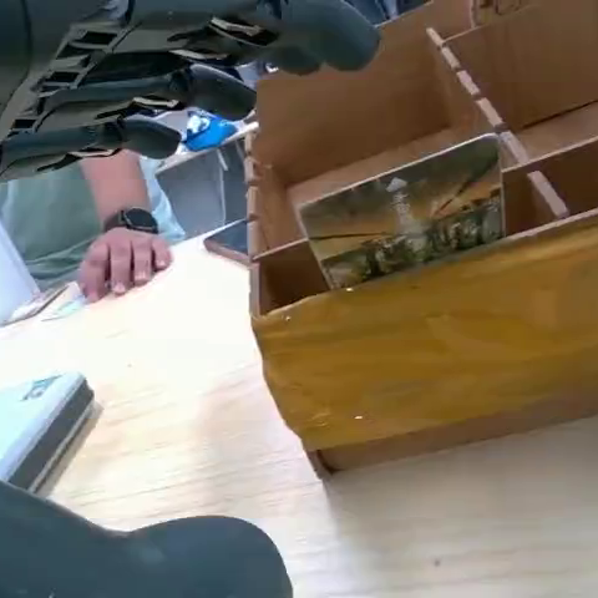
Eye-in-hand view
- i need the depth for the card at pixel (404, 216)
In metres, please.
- Along the camera's viewing axis, the card at pixel (404, 216) is 0.15 m out.
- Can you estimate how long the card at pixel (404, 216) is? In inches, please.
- The real-world length of the card at pixel (404, 216) comes to approximately 2 in.
